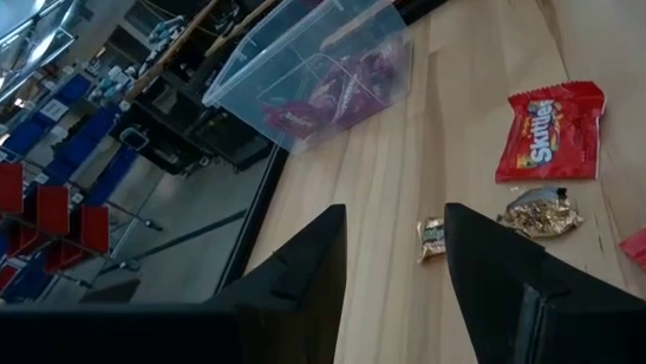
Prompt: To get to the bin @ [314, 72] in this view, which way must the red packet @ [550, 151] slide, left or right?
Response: left

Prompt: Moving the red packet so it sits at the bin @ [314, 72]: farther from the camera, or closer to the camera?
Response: farther

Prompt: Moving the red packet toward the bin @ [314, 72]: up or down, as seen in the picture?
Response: up

